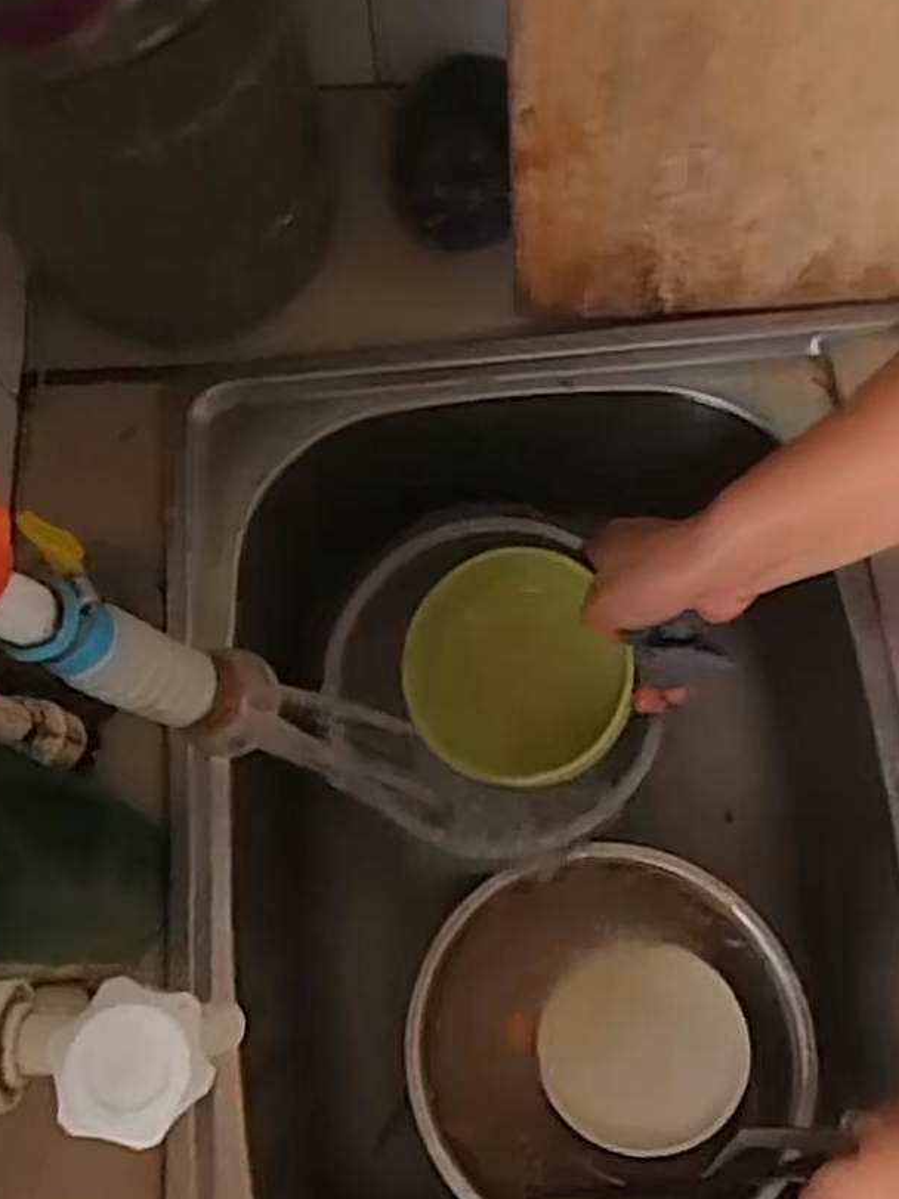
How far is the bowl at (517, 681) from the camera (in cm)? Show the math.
Endpoints: (519, 545), (519, 789)
Real size: about 13.6 cm
Size in pixels = 789 - 545 = 244 px
Focal length: about 1040 px
Distance = focal length * real size / size in pixels = 1040 * 13.6 / 244 = 58.0 cm
